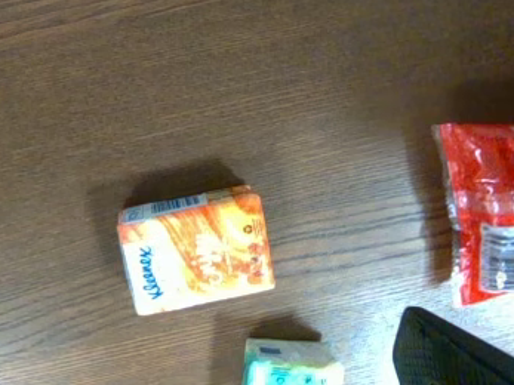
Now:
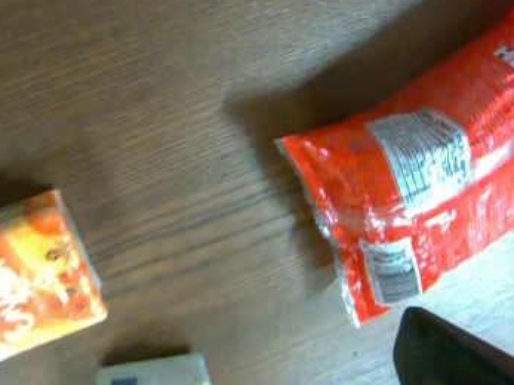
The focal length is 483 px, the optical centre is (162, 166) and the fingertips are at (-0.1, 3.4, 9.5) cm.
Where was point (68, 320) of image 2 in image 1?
[247, 283]
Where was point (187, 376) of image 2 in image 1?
[322, 356]
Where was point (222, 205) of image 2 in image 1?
[367, 220]
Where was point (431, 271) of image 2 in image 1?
out of view
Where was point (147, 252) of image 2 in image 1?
[303, 248]
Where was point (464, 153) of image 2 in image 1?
out of view
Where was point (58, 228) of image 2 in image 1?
[255, 210]
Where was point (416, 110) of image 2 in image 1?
out of view
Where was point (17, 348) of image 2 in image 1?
[205, 298]
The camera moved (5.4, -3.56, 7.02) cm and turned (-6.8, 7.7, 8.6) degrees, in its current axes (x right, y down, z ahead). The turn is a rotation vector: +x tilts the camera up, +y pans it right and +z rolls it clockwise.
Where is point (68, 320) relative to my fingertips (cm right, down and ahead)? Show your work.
Same point in image 1: (247, 283)
Lens distortion: small
Without the rotation = (247, 283) rotated by (6.8, -7.7, -8.6) degrees = (192, 214)
Parallax in x = 192 - 68 = 124 px
Pixels from centre = 192 - 162 = 30 px
Depth = (focal length * move right - pixels from centre * move ahead) / parallax = (483 * 5.4 - 30 * 7.02) / 124 = (2608.2 - 210.6) / 124 = 2397.6 / 124 = 19.3 cm
Right of the camera = (x - centre x) * depth / focal length = (68 - 162) * 19.3 / 483 = -3.8 cm
Down from the camera = (y - centre y) * depth / focal length = (320 - 166) * 19.3 / 483 = 6.2 cm
From the fingertips = (right, down, depth) - fingertips = (-3.8, 6.2, 19.3) - (-0.1, 3.4, 9.5) = (-3.7, 2.8, 9.8) cm
Would the fingertips close on that exact spot? no
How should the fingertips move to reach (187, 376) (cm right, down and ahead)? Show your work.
Same point in image 1: (322, 356)
Lens distortion: small
Without the rotation = (322, 356) rotated by (6.8, -7.7, -8.6) degrees = (269, 268)
Parallax in y = 268 - 376 = -108 px
Pixels from centre = 268 - 166 = 102 px
Depth = (focal length * move down - pixels from centre * move ahead) / parallax = (483 * (-3.56) - 102 * 7.02) / (-108) = (-1719.48 - 716.04) / (-108) = -2435.52 / (-108) = 22.6 cm
Right of the camera = (x - centre x) * depth / focal length = (187 - 162) * 22.6 / 483 = 1.2 cm
Down from the camera = (y - centre y) * depth / focal length = (376 - 166) * 22.6 / 483 = 9.8 cm
From the fingertips = (right, down, depth) - fingertips = (1.2, 9.8, 22.6) - (-0.1, 3.4, 9.5) = (1.3, 6.4, 13.1) cm
Would the fingertips close on that exact spot? no
